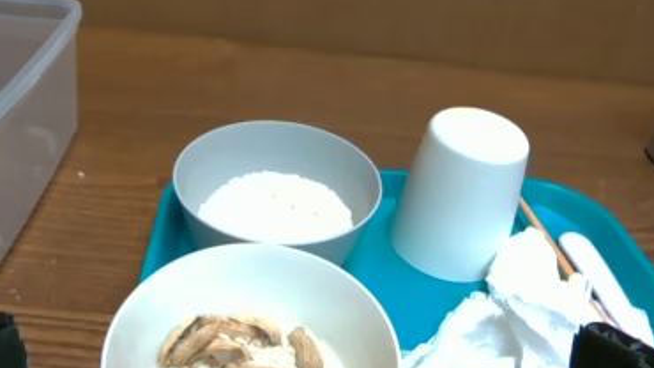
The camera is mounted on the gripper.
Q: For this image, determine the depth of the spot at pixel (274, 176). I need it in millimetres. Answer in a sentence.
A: The spot at pixel (274, 176) has a depth from the camera of 378 millimetres.
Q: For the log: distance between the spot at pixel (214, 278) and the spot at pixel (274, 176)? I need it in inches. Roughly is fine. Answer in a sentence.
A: The distance of the spot at pixel (214, 278) from the spot at pixel (274, 176) is about 4 inches.
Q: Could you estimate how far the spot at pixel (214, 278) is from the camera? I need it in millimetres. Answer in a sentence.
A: The spot at pixel (214, 278) is at a depth of 279 millimetres.
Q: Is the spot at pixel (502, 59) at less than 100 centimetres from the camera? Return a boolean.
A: true
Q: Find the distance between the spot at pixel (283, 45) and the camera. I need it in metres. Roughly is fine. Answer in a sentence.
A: Relative to the camera, the spot at pixel (283, 45) sits at a depth of 0.60 metres.
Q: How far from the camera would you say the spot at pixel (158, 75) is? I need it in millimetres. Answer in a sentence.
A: The range from the camera to the spot at pixel (158, 75) is 513 millimetres.
